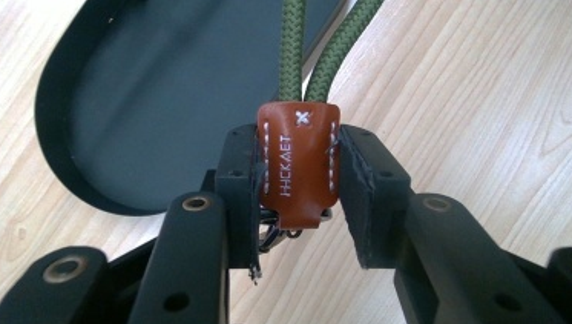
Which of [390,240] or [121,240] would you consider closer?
[390,240]

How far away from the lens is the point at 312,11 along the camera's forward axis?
0.258 meters

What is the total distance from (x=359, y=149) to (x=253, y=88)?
18.2cm

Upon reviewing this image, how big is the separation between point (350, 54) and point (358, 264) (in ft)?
0.519

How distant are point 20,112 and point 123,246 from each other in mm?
140

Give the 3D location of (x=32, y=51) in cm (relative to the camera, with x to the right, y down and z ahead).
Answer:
(-20.9, -9.1, 26.6)

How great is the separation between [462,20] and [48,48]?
32.9 centimetres

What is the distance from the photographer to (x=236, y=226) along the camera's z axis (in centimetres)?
7.9

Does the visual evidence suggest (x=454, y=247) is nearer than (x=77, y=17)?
Yes

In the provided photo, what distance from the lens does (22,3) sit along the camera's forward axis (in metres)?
0.268

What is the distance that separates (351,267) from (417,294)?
18.6 cm

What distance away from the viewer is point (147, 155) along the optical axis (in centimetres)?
25.9

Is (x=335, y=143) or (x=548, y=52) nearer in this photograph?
(x=335, y=143)

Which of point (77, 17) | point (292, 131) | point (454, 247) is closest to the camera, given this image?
point (454, 247)

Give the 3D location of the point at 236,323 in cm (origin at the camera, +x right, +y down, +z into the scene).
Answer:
(-3.7, 12.2, 25.1)

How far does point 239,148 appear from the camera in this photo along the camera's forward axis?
0.091 meters

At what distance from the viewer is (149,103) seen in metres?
0.260

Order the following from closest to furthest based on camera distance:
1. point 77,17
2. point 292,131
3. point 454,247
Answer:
point 454,247
point 292,131
point 77,17

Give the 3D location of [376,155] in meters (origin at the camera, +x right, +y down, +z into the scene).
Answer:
(0.023, -0.002, 0.086)

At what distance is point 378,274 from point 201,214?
0.209 meters

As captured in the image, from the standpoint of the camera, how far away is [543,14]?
0.248 metres

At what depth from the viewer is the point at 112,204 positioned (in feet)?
0.807

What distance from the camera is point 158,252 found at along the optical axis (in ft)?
0.196
